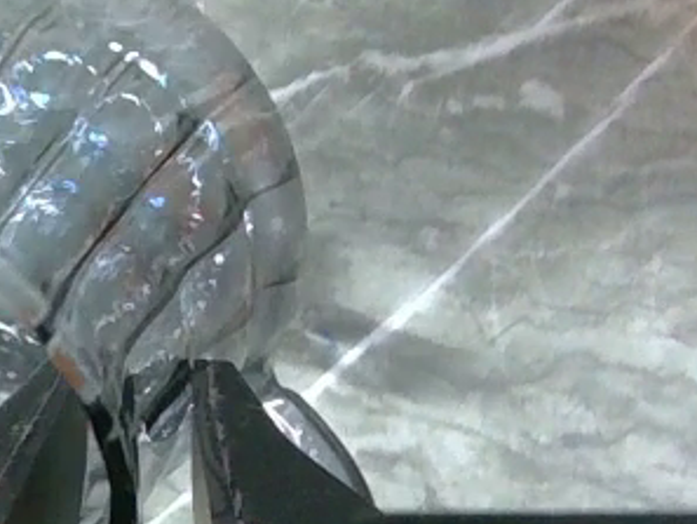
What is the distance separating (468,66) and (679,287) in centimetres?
6.2

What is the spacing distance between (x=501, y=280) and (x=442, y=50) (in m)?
0.048

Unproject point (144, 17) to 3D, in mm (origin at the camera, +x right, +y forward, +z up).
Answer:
(-38, 183, 45)

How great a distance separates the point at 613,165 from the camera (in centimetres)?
20.3

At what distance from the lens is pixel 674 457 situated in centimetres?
22.8

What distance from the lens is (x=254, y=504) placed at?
89mm

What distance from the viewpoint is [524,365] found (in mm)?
219

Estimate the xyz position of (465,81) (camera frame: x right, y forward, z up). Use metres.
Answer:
(0.021, 0.197, 0.034)

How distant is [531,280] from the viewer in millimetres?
212

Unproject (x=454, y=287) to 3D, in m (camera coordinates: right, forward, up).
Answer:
(0.020, 0.213, -0.005)

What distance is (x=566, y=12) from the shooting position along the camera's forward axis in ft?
0.630

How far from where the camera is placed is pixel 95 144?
0.538 ft

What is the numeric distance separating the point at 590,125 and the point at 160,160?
83mm

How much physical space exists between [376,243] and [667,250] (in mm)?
56

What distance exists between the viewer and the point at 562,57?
0.640 feet

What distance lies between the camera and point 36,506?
0.103 m

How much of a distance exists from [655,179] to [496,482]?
0.074 metres

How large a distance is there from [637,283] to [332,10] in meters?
0.081
